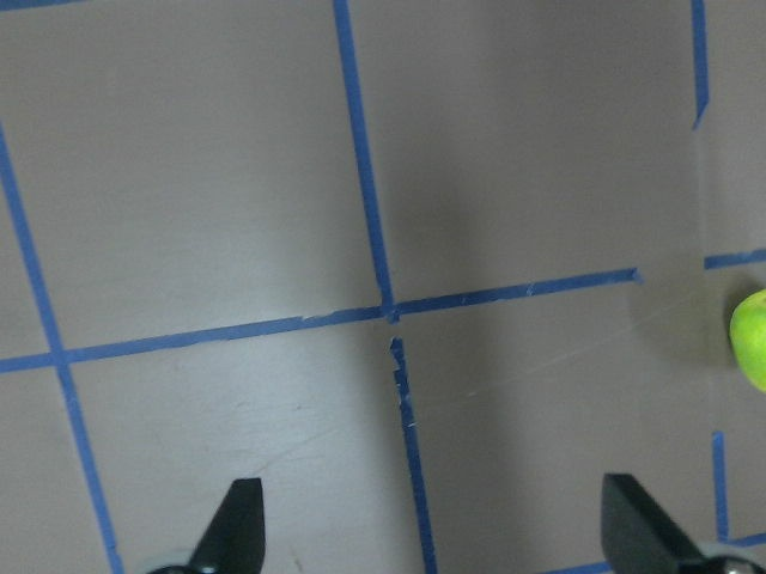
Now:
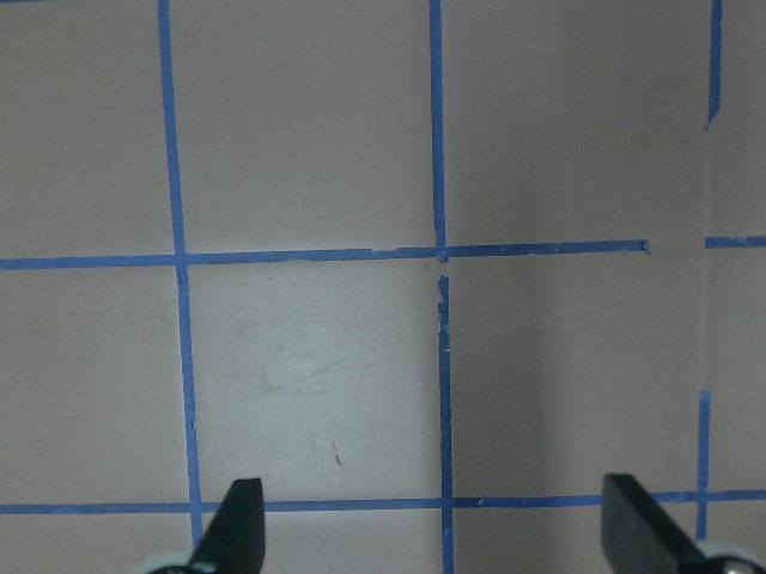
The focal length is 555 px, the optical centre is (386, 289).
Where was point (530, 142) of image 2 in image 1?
[484, 165]
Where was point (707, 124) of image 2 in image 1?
[695, 121]
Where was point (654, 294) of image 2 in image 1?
[649, 331]
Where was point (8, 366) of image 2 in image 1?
out of view
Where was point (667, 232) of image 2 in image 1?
[658, 256]
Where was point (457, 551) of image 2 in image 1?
out of view
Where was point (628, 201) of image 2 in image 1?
[610, 224]
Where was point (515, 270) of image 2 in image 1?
[482, 322]
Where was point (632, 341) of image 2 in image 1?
[629, 388]
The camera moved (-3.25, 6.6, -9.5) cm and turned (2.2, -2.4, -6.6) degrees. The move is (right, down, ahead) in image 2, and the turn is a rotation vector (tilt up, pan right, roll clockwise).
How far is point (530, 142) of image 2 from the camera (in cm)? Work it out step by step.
Match in image 1: (484, 165)
Lens distortion: small
With the camera's turn undone = (484, 165) rotated by (-2.2, 2.4, 6.6) degrees = (520, 200)
Parallax in y = 200 - 142 = 58 px
Pixels from centre = 200 - 289 = -89 px
Depth = (focal length * move down - pixels from centre * move ahead) / parallax = (555 * 6.6 - (-89) * (-9.5)) / 58 = (3663 - 845.5) / 58 = 2817.5 / 58 = 48.6 cm
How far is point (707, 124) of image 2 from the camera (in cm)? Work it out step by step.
Match in image 1: (695, 121)
Lens distortion: small
With the camera's turn undone = (695, 121) rotated by (-2.2, 2.4, 6.6) degrees = (739, 178)
Parallax in y = 178 - 124 = 54 px
Pixels from centre = 178 - 289 = -111 px
Depth = (focal length * move down - pixels from centre * move ahead) / parallax = (555 * 6.6 - (-111) * (-9.5)) / 54 = (3663 - 1054.5) / 54 = 2608.5 / 54 = 48.3 cm
